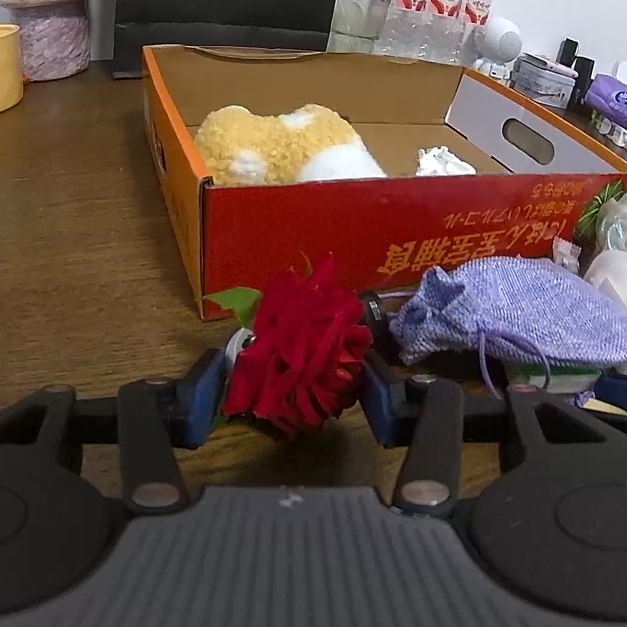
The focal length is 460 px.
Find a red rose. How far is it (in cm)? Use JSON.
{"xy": [304, 358], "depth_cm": 12.8}
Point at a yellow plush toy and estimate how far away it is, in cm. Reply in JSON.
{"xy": [283, 146], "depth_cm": 25.2}
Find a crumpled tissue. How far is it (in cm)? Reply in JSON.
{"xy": [443, 161], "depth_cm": 31.0}
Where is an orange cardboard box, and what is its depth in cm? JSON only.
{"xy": [418, 229], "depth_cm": 21.4}
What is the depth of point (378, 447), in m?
0.165
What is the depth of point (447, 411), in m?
0.088
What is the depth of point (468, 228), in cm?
23.1
